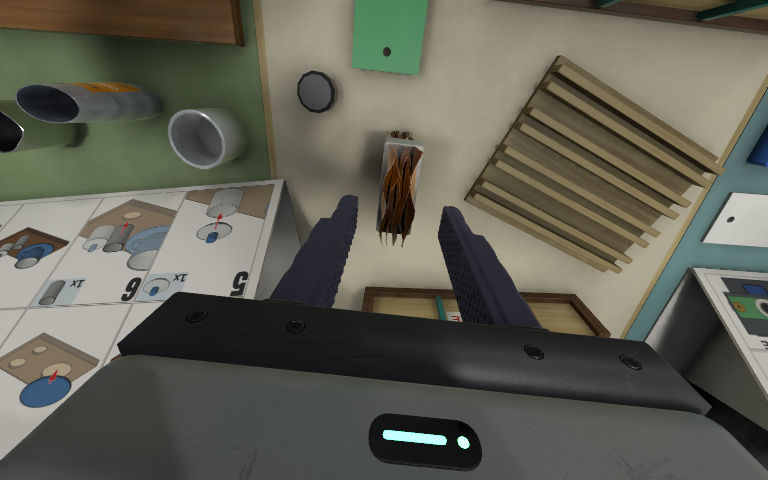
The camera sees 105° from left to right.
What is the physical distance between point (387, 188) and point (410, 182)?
25 millimetres

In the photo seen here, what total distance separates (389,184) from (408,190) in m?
0.026

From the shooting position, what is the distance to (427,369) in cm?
6.4

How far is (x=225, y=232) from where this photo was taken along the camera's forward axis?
0.290m

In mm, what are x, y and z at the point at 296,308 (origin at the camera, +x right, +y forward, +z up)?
(-23, 77, -18)

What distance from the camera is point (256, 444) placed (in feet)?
0.154

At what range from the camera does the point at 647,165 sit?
0.301 m

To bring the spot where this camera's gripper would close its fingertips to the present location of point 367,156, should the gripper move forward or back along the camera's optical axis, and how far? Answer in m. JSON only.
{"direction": "forward", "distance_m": 0.108}

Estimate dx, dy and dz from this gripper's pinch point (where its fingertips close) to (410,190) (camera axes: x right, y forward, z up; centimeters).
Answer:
(0.9, 1.5, 2.1)

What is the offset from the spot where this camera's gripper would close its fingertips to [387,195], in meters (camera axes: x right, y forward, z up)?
(-0.008, 0.027, 0.019)

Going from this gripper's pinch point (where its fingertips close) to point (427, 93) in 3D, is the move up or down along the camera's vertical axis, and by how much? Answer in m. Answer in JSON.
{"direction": "up", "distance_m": 0.126}

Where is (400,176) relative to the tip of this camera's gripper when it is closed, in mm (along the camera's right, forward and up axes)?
(1, -2, 28)

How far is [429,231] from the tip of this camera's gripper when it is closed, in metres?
0.151

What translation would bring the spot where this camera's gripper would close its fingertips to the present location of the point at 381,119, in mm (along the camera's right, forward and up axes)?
(-13, 92, 106)

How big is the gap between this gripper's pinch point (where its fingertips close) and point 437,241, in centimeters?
16.0

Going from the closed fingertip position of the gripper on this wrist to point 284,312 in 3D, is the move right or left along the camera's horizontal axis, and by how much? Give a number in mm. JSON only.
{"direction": "left", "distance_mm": 36}

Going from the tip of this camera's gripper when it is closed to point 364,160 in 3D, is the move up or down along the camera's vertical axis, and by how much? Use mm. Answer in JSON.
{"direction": "up", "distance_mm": 69}

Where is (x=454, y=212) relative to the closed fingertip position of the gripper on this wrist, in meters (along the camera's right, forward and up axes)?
(0.035, -0.018, 0.001)

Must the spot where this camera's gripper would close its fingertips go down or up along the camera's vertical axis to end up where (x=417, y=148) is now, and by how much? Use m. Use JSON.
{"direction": "up", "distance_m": 0.049}

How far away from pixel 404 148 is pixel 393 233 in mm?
66
